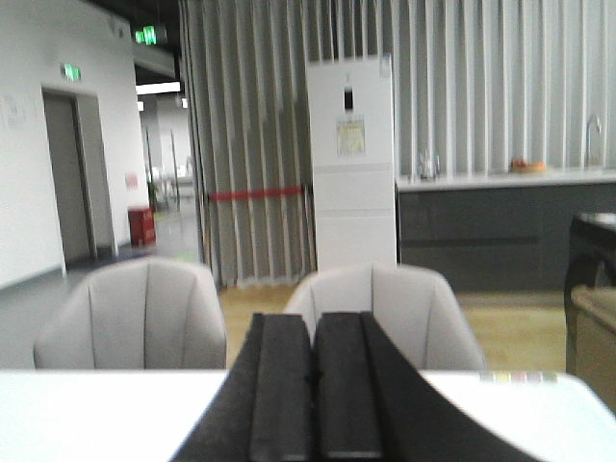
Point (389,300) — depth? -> 3.6ft
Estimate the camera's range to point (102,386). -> 3.1ft
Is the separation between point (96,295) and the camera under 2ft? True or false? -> false
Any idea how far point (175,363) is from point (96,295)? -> 0.9ft
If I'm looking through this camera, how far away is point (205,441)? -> 0.2ft
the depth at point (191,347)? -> 4.0ft
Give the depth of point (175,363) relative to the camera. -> 4.1ft
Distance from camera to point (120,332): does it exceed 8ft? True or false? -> false
